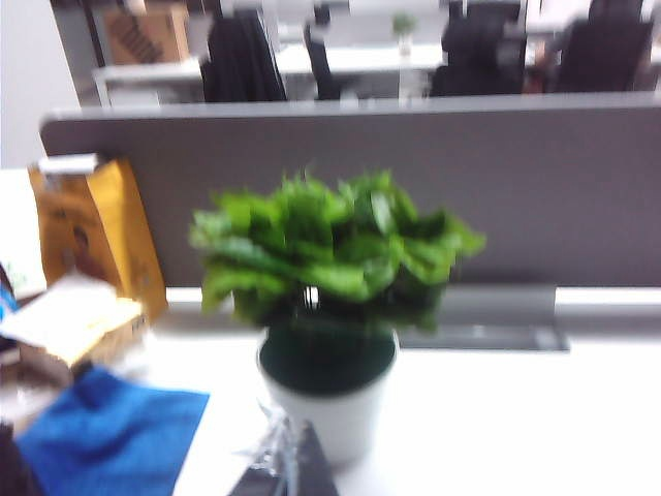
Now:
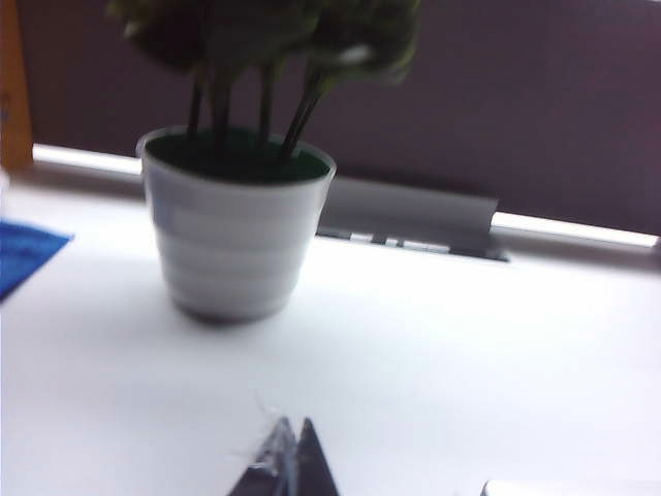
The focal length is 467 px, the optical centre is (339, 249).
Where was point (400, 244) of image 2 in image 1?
[470, 345]
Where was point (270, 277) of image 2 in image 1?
[361, 439]
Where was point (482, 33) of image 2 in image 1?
[519, 152]
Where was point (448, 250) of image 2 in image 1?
[513, 347]
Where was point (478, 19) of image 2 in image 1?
[513, 142]
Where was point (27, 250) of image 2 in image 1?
[187, 414]
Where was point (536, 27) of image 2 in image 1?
[571, 137]
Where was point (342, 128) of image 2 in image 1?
hidden
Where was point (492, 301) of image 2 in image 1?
[553, 410]
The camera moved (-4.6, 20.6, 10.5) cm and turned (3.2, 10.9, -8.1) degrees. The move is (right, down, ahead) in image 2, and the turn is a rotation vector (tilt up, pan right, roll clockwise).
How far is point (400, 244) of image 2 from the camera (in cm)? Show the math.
Same point in image 1: (470, 345)
Lens distortion: small
Corrected for the turn = (470, 345) rotated by (-3.2, -10.9, 8.1) degrees = (363, 380)
Parallax in y = 380 - 244 = 136 px
Pixels from centre = 380 - 249 = 131 px
Depth = (focal length × move down - pixels from centre × move ahead) / parallax = (467 × 20.6 - 131 × 10.5) / 136 = (9620.2 - 1375.5) / 136 = 8244.7 / 136 = 60.6 cm
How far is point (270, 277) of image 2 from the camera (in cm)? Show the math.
Same point in image 1: (361, 439)
Lens distortion: small
Corrected for the turn = (361, 439) rotated by (-3.2, -10.9, 8.1) degrees = (241, 468)
Parallax in y = 468 - 277 = 191 px
Pixels from centre = 468 - 249 = 219 px
Depth = (focal length × move down - pixels from centre × move ahead) / parallax = (467 × 20.6 - 219 × 10.5) / 191 = (9620.2 - 2299.5) / 191 = 7320.7 / 191 = 38.3 cm
